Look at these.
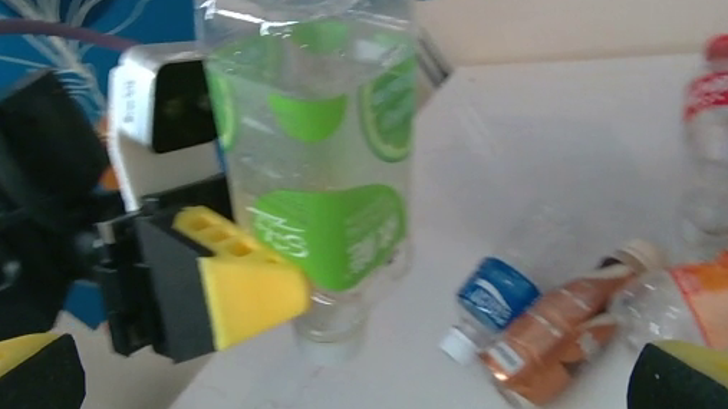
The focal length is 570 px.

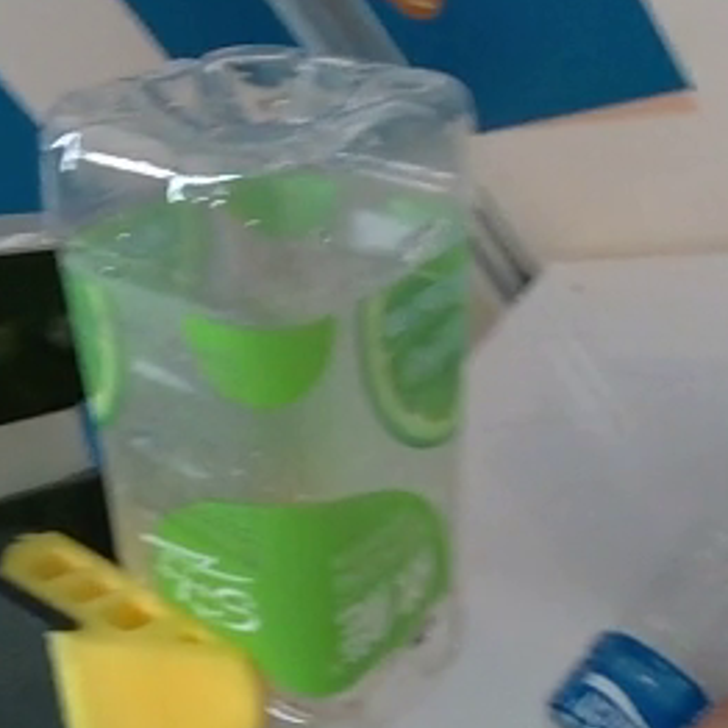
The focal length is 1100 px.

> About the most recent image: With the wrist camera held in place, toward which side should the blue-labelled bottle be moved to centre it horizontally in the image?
Left
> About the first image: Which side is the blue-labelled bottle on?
Right
